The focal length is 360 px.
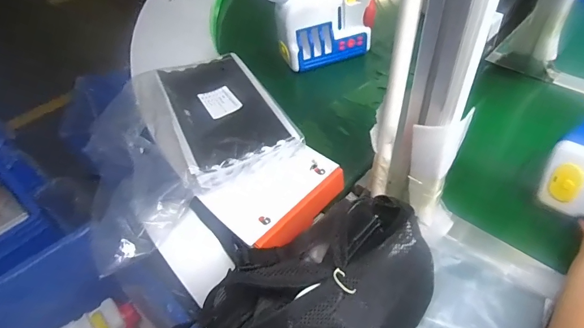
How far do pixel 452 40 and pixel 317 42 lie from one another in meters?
0.459

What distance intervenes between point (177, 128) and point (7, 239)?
54.2 cm

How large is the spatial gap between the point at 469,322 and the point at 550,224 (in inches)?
8.17

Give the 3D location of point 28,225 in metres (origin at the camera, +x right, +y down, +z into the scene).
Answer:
(-0.560, 0.136, 0.831)

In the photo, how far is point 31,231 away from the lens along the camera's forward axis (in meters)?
0.831

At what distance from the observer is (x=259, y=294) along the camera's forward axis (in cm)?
41.1

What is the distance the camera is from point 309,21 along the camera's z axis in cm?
72.2

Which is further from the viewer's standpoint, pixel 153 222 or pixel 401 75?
pixel 153 222

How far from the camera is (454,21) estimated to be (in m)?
0.307

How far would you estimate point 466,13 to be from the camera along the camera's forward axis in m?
0.296

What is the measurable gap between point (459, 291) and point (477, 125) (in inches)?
22.47

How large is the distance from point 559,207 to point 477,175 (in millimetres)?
470

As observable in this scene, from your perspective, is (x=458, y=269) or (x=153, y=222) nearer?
(x=458, y=269)

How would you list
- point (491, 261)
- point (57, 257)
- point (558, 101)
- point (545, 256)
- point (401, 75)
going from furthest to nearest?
1. point (57, 257)
2. point (558, 101)
3. point (545, 256)
4. point (491, 261)
5. point (401, 75)

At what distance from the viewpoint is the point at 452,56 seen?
1.068 feet

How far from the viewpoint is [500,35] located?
0.814 meters

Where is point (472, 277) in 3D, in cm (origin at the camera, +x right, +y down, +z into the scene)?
(21.9, 13.7, 41.2)

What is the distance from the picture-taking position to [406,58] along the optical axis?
0.363 metres

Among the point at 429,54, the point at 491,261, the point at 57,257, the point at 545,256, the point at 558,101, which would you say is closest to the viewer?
the point at 429,54

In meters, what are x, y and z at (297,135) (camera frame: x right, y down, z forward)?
(0.010, -0.040, 0.526)

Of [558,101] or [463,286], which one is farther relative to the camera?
[558,101]

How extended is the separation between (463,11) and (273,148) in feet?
0.970

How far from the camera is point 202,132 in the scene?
54.9 cm
